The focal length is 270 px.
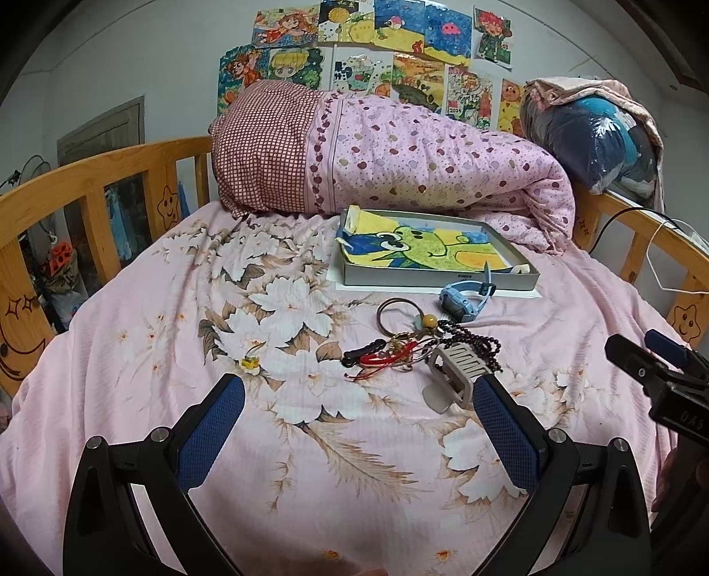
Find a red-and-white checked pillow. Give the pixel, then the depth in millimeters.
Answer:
(266, 151), 511 millimeters

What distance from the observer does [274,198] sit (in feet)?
1.904

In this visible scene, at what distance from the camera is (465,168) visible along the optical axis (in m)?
0.501

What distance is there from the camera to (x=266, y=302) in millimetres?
330

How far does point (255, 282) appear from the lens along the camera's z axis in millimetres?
371

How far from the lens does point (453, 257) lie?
1.626 ft

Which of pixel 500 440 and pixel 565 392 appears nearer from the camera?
pixel 500 440

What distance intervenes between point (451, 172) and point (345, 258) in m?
0.328

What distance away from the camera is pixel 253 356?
26.0cm

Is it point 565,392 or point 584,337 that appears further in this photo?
point 584,337

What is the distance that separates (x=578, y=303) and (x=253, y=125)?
0.783 m

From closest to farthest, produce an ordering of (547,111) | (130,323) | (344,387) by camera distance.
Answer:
(344,387) → (130,323) → (547,111)

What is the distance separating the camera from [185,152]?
0.500 meters

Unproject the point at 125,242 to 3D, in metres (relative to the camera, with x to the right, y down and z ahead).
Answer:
(-1.384, -0.342, 1.169)

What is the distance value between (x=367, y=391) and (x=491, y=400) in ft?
0.509

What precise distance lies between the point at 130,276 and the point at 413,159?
56.8 cm

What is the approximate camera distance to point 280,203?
590 mm

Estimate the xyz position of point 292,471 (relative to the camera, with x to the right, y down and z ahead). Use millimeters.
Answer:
(-46, 125, 165)
